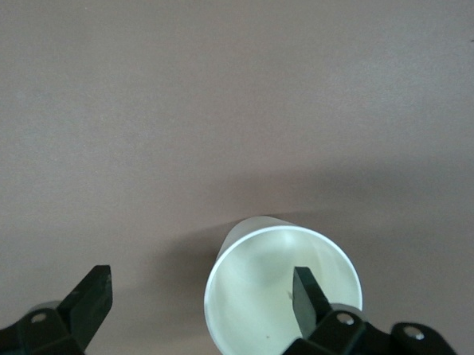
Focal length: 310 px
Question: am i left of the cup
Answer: yes

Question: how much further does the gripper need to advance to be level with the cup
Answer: 0.029 m

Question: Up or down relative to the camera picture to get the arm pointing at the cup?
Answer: down

